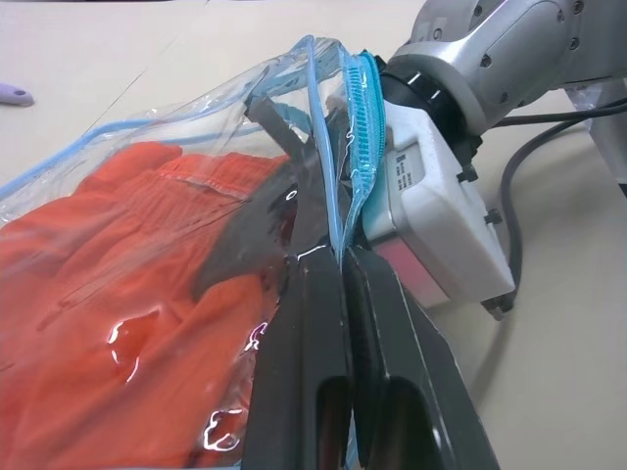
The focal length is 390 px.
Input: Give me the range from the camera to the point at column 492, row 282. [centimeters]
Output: about 12.0 cm
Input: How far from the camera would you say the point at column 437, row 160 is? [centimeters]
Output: about 11.7 cm
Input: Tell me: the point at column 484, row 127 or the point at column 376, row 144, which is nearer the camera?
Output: the point at column 376, row 144
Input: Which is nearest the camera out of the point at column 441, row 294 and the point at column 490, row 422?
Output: the point at column 441, row 294
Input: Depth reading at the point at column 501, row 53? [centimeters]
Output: about 16.2 cm
